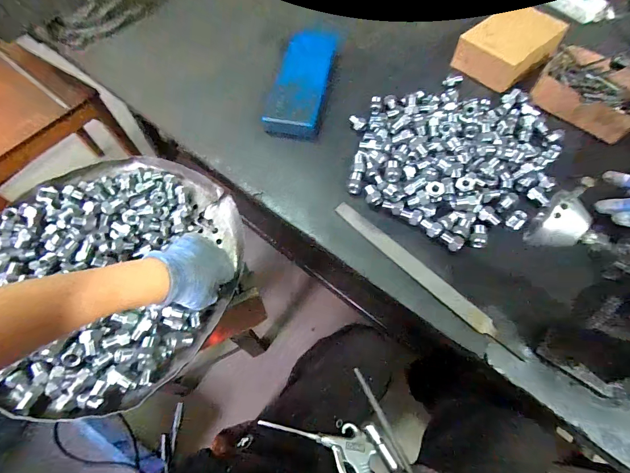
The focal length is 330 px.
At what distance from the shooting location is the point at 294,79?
578 millimetres

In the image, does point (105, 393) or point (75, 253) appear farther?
point (75, 253)

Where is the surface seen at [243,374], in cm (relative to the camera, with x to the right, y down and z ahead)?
(-20.5, 39.6, 94.6)

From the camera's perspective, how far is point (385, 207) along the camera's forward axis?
48.0 centimetres

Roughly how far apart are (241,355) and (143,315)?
1.916 ft

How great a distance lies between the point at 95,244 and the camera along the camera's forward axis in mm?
493

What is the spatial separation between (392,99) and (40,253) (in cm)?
61.3

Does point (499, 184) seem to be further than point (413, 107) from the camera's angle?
No

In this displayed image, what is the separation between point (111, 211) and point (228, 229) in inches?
6.94

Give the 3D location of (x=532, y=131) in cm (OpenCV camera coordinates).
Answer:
(36.6, -17.6, 55.3)

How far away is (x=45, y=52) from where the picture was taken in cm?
69.0

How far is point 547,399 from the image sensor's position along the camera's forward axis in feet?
1.25

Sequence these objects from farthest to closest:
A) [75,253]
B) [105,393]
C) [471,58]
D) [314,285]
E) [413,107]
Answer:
[314,285]
[471,58]
[413,107]
[75,253]
[105,393]

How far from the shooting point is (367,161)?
0.51m

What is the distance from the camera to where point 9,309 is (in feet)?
0.78

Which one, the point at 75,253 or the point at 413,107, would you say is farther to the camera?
the point at 413,107

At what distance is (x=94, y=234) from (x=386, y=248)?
1.417 feet

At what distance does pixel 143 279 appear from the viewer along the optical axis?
0.34 m

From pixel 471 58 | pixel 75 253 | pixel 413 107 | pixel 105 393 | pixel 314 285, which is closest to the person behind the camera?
pixel 105 393

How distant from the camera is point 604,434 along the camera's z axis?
0.36m

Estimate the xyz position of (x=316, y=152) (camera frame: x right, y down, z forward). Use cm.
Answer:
(0.3, -13.7, 53.8)

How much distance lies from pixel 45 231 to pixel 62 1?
489 mm

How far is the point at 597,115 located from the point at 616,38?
254 millimetres
